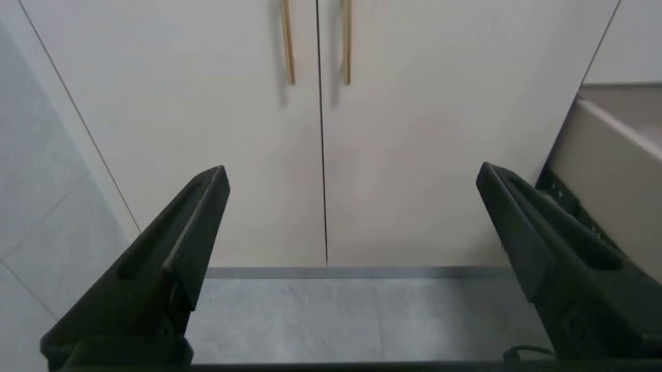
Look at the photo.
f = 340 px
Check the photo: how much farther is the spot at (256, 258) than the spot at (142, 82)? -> approx. 24.9 centimeters
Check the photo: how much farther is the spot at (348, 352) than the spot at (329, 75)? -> approx. 24.7 centimeters
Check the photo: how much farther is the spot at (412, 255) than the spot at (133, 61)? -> approx. 26.2 centimeters
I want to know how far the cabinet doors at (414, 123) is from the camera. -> approx. 51.5 centimeters
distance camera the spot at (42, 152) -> approx. 48.3 centimeters
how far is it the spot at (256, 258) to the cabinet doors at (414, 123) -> approx. 42.9 centimeters
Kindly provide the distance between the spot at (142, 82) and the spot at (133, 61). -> approx. 2.9 centimeters
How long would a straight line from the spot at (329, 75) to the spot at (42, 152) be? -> approx. 42.3 centimeters
